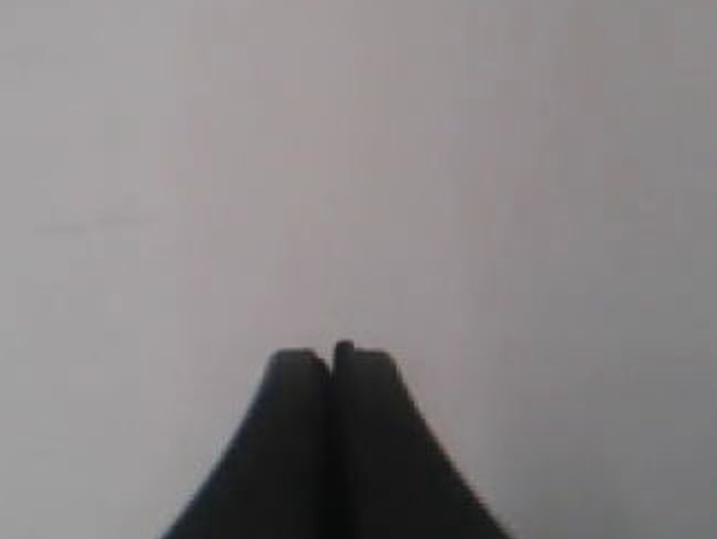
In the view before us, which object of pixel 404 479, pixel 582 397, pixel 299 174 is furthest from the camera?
pixel 299 174

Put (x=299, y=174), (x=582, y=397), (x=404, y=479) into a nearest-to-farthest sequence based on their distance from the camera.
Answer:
(x=404, y=479), (x=582, y=397), (x=299, y=174)

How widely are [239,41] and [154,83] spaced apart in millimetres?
29

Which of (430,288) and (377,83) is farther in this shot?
(377,83)

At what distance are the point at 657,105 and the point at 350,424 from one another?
0.727 feet

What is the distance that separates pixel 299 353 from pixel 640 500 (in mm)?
77

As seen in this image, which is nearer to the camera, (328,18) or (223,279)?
(223,279)

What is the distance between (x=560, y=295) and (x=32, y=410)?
0.401ft

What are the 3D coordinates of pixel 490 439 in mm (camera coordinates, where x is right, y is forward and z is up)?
(28, 239, -35)

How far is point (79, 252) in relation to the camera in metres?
0.269

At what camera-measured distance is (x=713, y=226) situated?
0.273 metres

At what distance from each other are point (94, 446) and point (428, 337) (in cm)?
7.7

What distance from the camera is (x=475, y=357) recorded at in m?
0.251

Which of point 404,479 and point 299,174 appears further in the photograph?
point 299,174

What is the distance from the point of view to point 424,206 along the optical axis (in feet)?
0.908

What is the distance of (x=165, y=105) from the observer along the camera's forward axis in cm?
29.9

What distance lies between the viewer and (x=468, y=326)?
25.6 cm

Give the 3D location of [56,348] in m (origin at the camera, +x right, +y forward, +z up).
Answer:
(-0.069, 0.253, -0.018)

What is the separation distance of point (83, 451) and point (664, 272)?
138mm

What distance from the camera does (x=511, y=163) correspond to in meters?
0.285

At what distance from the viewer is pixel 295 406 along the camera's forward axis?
102 millimetres

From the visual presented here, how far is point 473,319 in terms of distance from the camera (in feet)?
0.843

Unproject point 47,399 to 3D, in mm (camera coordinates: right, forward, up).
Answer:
(-69, 246, -29)
